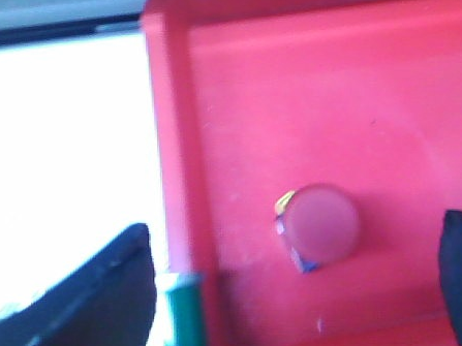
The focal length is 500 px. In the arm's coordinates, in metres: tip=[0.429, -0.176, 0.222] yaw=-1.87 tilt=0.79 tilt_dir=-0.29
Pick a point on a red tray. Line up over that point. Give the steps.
Red tray: at (429, 88)
Where the gripper would land: (305, 312)
Gap right in the image ≈ 0.091 m
Gap up in the image ≈ 0.141 m
Image right, in the arm's axes = (cos(yaw), sin(yaw)) = (cos(-1.87), sin(-1.87)) = (-0.295, -0.956)
Image up, in the arm's axes = (-sin(yaw), cos(yaw)) = (0.956, -0.295)
Move = gap right × image right + gap up × image up = 0.091 × (-0.295, -0.956) + 0.141 × (0.956, -0.295) = (0.108, -0.129) m
New position = tip + move = (0.429, -0.176) + (0.108, -0.129) = (0.537, -0.305) m
Distance to move = √(0.108² + (-0.129)²) = 0.168 m
Lined up to begin with (within 0.02 m)? 0.168 ≥ 0.02, so no
